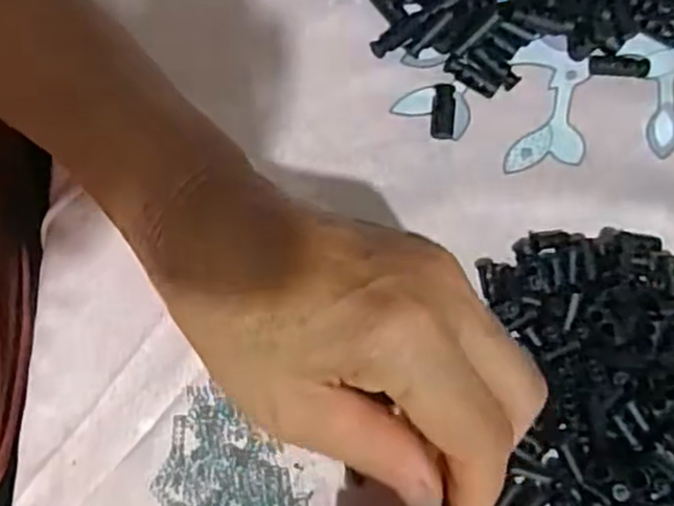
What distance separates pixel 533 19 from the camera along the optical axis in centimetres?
34.5

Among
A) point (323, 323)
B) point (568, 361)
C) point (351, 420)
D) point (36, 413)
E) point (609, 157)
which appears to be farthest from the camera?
point (609, 157)

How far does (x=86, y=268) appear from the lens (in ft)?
0.978

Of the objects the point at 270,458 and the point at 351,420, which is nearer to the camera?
the point at 351,420

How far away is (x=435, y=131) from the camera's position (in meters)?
0.338

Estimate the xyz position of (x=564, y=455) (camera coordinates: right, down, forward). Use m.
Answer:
(0.089, 0.080, 0.317)

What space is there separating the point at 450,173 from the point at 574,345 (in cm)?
8.8

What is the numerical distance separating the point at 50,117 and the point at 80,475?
14.5 centimetres

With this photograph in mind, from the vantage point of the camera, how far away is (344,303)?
0.212m

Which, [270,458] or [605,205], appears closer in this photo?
[270,458]

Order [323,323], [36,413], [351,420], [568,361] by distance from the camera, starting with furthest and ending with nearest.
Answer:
[568,361] → [36,413] → [351,420] → [323,323]

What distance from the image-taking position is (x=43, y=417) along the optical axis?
0.288 m

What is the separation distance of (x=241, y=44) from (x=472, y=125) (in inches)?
4.41

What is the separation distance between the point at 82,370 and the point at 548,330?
192 millimetres

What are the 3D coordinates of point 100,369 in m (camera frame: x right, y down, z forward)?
(-0.098, 0.048, 0.296)

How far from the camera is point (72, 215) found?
11.89 inches

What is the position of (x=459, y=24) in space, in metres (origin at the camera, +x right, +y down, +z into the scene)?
(0.054, -0.104, 0.342)

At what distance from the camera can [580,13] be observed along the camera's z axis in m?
0.355

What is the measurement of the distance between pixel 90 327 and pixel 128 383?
0.091ft

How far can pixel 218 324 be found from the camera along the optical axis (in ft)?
0.741

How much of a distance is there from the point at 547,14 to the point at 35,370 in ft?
0.904

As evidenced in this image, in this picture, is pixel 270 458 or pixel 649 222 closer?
pixel 270 458

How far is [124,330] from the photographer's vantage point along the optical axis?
0.981 ft
